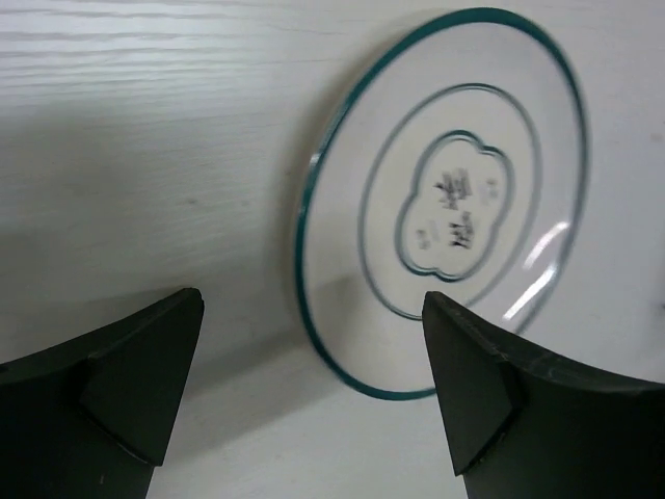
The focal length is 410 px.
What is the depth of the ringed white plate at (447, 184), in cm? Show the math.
True size ≈ 19.0 cm
Edge pixels: (349, 384), (534, 25)
Size in pixels = √((534 - 349)² + (384 - 25)²) = 404 px
Distance = focal length · true size / size in pixels = 410 · 19.0 / 404 = 19.3 cm
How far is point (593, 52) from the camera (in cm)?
22.2
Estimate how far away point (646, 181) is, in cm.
29.9
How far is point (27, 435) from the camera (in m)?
0.065
